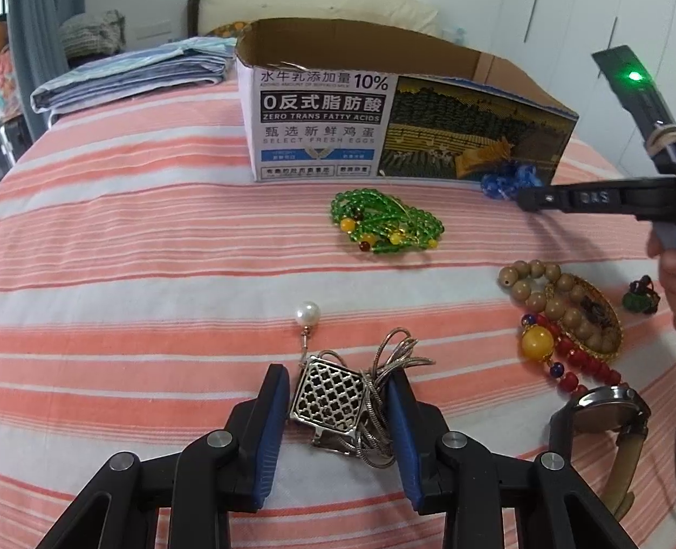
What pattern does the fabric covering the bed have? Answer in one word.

Striped

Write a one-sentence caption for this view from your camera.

A gripper closes around a silver piece of jewellery on a bed, with beaded jewellery, a watch and a cardboard box nearby.

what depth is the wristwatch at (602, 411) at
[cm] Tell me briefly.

Maybe 9.9 cm.

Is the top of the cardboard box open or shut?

It's open

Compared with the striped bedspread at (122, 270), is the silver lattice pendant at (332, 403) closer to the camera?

yes

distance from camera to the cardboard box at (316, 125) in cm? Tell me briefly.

19.7 cm or so.

